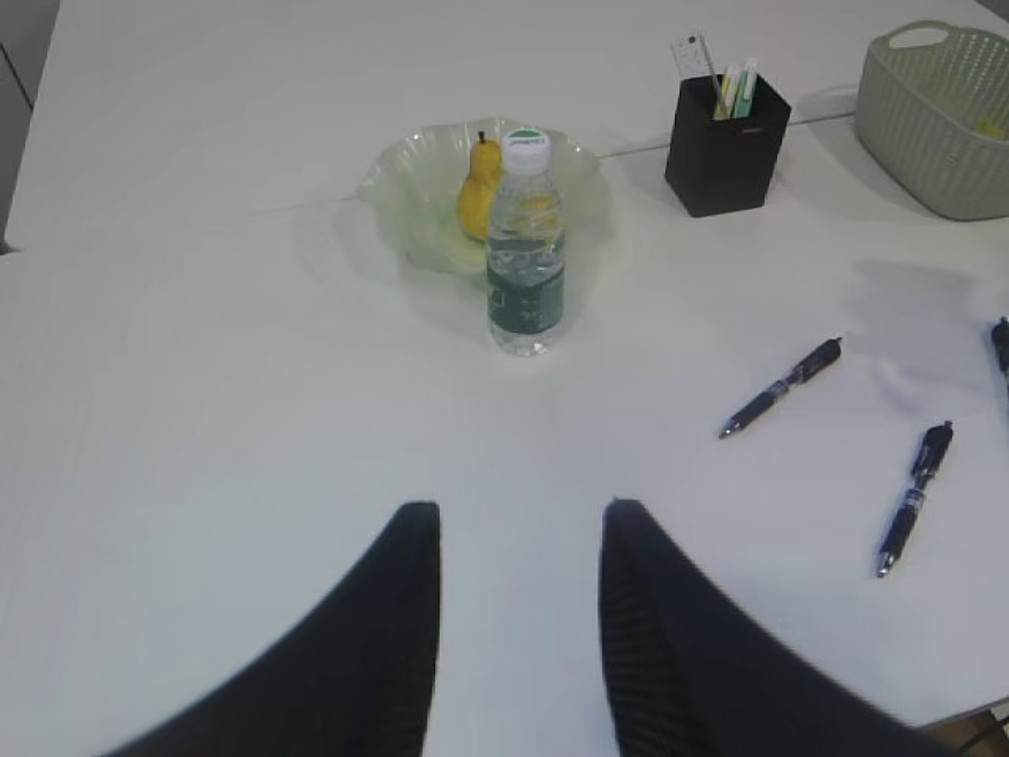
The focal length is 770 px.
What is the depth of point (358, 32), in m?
1.00
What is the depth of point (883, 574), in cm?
48.1
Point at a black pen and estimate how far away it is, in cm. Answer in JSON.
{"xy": [825, 355], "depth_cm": 60.0}
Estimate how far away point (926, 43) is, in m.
0.82
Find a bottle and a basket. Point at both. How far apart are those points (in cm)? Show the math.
Bottle: pixel (527, 213), depth ≈ 52.6 cm
Basket: pixel (951, 122), depth ≈ 67.2 cm
Gap across the image ≈ 38.2 cm
Depth gap = 67.2 - 52.6 = 14.6 cm
Straight-line distance = √(gap across the image² + depth gap²) = √(38.2² + 14.6²) = 40.9 cm
